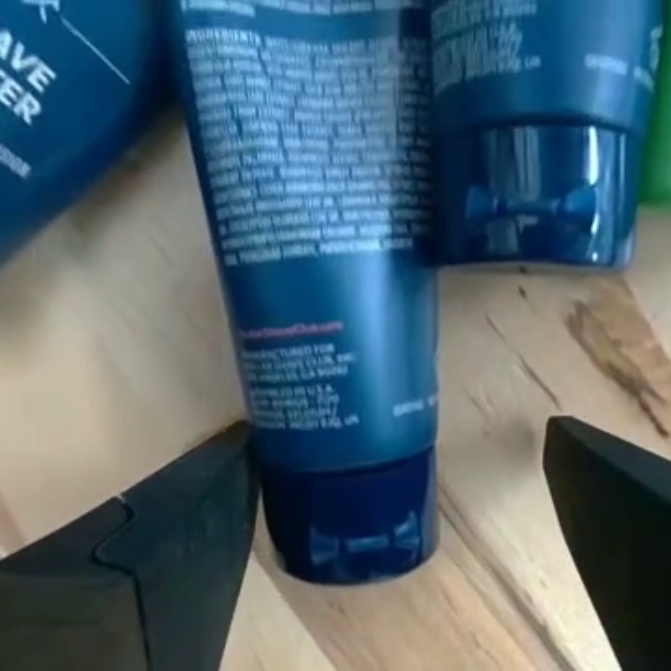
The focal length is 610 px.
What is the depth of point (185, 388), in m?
0.11
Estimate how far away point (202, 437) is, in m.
0.11
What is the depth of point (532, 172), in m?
0.07
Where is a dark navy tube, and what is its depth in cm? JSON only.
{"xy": [304, 77], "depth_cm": 8.0}
